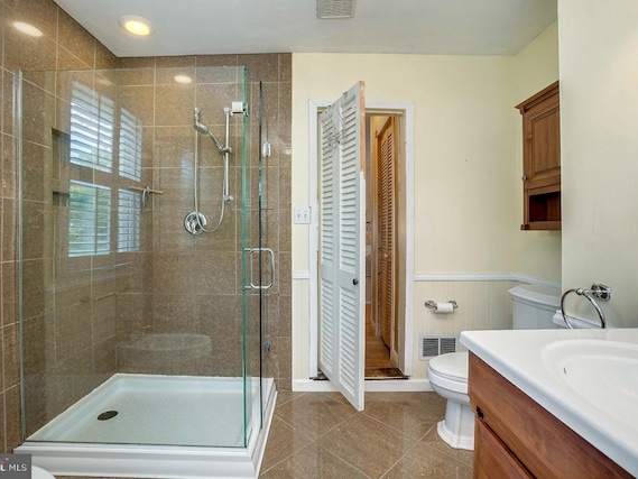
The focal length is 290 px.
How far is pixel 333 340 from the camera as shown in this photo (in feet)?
6.20

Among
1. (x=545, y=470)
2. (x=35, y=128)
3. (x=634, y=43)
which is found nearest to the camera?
(x=545, y=470)

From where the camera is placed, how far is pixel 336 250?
1.86 metres

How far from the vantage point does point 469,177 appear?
6.84 ft

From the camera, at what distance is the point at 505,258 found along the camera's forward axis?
2104 millimetres

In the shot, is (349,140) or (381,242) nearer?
(349,140)

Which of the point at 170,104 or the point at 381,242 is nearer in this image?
the point at 170,104

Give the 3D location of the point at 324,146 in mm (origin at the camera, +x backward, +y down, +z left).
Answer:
(-1993, -631, -36)

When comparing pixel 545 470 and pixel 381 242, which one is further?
pixel 381 242

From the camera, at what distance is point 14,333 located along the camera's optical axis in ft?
4.44

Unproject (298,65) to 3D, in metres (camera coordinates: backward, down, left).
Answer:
(-2.04, -1.21, 0.14)

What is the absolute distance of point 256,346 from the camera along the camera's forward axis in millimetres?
1744

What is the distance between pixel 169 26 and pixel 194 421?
2286 millimetres

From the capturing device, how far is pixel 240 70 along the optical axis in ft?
5.39

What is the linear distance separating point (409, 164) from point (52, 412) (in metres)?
2.54

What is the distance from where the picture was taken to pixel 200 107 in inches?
71.3

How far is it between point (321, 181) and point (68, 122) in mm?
1490

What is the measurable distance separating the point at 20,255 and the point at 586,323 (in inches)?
97.3

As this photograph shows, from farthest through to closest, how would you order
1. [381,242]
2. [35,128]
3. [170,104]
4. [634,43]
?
[381,242], [170,104], [35,128], [634,43]

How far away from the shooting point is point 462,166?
208 cm

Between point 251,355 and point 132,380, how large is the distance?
860 mm

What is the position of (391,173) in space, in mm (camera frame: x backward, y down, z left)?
(-2536, -567, -623)

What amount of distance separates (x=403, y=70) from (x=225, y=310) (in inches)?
80.0
